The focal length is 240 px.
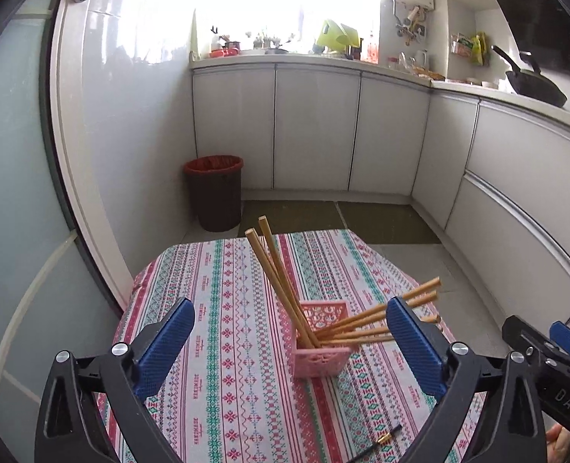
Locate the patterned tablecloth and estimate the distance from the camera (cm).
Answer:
[230, 329], 35.9 cm

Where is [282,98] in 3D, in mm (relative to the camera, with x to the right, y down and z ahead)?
(-16, -611, 972)

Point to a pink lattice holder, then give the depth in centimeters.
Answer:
(321, 342), 27.4 centimeters

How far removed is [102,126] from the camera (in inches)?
15.29

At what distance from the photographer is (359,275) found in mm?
472

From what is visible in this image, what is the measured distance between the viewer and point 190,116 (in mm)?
965

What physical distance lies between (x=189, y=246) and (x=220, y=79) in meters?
0.829

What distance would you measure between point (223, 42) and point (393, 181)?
56.53 inches

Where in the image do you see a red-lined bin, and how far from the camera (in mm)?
(215, 193), 940 mm

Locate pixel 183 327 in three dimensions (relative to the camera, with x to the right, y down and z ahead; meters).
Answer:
(-0.048, 0.045, 0.097)

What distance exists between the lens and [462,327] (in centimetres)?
59.5

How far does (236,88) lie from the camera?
93.4cm

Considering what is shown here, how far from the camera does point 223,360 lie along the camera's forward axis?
1.019 feet

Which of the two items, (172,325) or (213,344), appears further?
(213,344)

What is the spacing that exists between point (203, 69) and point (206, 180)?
553 millimetres

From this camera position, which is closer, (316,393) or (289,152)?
(316,393)

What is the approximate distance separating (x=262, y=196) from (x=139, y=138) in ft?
2.497

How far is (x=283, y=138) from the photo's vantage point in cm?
108.0

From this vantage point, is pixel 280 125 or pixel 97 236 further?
pixel 280 125

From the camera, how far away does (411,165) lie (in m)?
1.144
